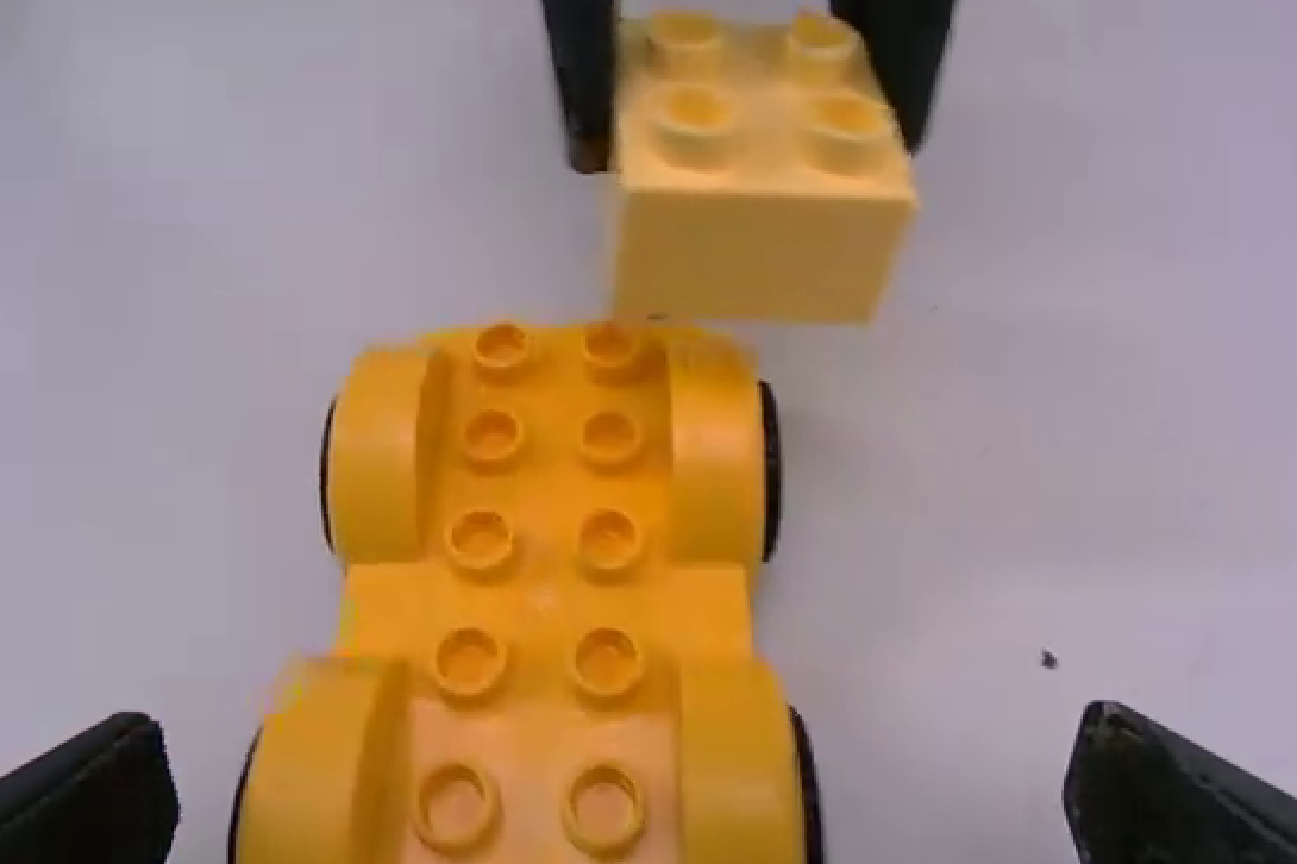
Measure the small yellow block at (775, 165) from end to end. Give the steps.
Actual span ≈ 3.1 cm
Endpoints: (618, 163), (911, 168)
Span in pixels = √((911 - 618)² + (168 - 163)²) = 293 px
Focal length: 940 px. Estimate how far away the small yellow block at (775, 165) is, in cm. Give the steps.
Distance = focal length · actual span / span in pixels = 940 · 3.1 / 293 = 9.9 cm
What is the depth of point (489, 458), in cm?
12.4
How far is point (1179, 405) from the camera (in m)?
0.156
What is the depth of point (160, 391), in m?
0.165
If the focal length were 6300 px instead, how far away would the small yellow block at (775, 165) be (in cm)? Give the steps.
Distance = focal length · actual span / span in pixels = 6300 · 3.1 / 293 = 66.7 cm
